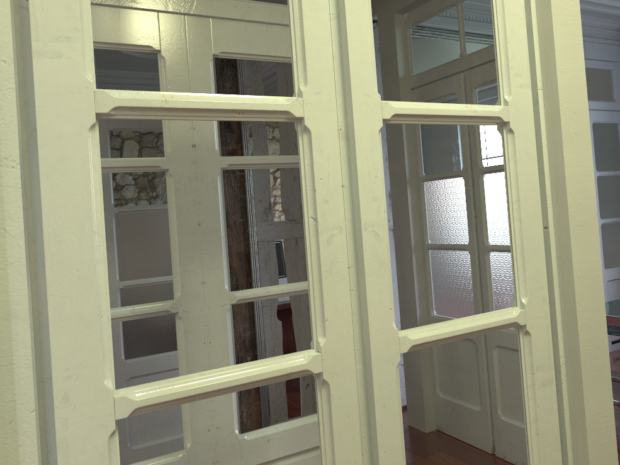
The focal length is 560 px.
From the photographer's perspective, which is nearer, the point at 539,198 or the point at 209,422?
the point at 539,198

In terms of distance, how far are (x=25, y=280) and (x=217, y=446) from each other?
1.19 metres

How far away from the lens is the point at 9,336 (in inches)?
29.1

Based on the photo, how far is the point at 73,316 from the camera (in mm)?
776

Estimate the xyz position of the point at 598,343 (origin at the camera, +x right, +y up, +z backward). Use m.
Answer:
(0.64, -0.25, -1.26)

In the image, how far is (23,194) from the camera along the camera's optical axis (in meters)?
1.51

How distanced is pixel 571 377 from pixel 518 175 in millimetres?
464

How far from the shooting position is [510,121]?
1190 mm

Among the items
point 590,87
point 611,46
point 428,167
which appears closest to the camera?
point 428,167

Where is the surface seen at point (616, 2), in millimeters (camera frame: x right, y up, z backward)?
(2552, 1911, -4535)

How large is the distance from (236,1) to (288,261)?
2034mm

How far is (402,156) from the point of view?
3540 mm

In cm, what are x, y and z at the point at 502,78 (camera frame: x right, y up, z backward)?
(42, 33, -120)

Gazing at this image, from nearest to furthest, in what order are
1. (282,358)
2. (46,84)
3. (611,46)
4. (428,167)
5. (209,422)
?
(46,84), (282,358), (209,422), (428,167), (611,46)

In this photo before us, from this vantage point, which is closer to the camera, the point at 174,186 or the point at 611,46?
the point at 174,186

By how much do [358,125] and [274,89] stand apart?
5512 millimetres

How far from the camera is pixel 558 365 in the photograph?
1261 mm

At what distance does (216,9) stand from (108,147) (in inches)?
61.0

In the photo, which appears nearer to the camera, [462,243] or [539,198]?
[539,198]

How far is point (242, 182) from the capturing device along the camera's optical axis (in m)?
3.44

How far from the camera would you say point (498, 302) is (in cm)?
308

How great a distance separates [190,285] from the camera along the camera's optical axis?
1727 millimetres

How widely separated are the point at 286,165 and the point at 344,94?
0.89 meters
